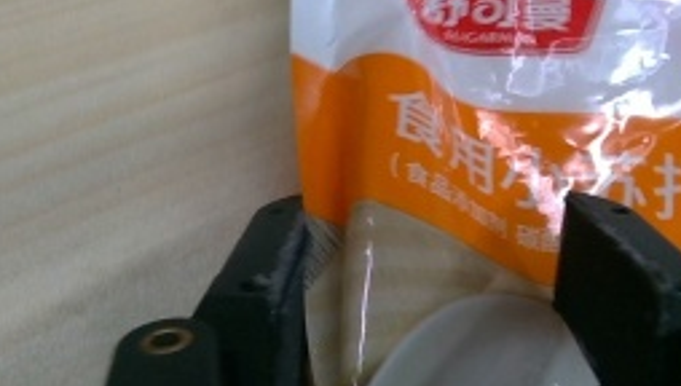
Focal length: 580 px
What distance is the spot at (68, 339) from the camera at in mm?
114 mm
Say the depth of the spot at (14, 277). In mm, please.
117 mm
What's farther from the viewpoint: the spot at (186, 95) or the spot at (623, 242)?
the spot at (186, 95)
How far off is the spot at (95, 97) from the spot at (68, 339) in mm?
55 mm
Does the spot at (256, 272) lie farther from the camera than the spot at (135, 194)? Answer yes or no.
no
i need the depth for the spot at (95, 97)
In mm, please.
137 mm
Distance of the spot at (623, 242) relative to the spot at (186, 95) in mm?
102 mm
Distance from the spot at (135, 194) to the spot at (14, 277) in mm?
27 mm
